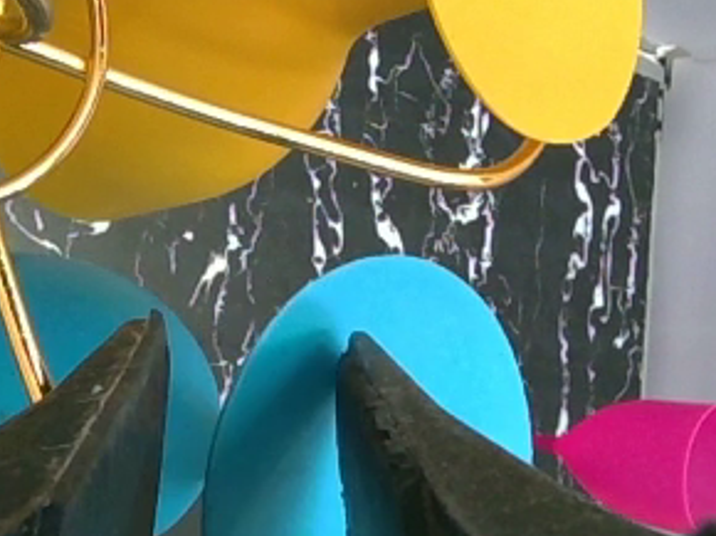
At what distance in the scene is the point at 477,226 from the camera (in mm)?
705

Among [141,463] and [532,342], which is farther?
[532,342]

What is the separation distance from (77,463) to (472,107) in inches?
24.99

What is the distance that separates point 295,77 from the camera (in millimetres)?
227

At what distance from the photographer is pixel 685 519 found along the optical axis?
23.03 inches

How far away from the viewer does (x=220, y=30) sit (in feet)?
0.735

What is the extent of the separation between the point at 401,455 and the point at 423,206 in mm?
576

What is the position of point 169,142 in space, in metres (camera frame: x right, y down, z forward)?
(-0.048, -0.032, 0.241)

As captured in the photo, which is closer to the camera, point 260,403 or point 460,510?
point 460,510

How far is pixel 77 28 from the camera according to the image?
9.01 inches

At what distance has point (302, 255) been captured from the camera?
1.942 ft

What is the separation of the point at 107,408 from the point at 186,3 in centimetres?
14.4

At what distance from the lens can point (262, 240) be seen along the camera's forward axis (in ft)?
1.875

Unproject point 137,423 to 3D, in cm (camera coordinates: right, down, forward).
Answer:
(-2.6, 1.8, 11.4)

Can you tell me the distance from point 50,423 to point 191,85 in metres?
0.139

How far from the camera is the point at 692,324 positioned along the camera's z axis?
0.884m

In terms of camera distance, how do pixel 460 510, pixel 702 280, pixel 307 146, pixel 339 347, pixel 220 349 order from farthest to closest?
1. pixel 702 280
2. pixel 220 349
3. pixel 307 146
4. pixel 339 347
5. pixel 460 510

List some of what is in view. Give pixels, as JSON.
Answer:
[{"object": "yellow glass", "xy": [206, 80]}]
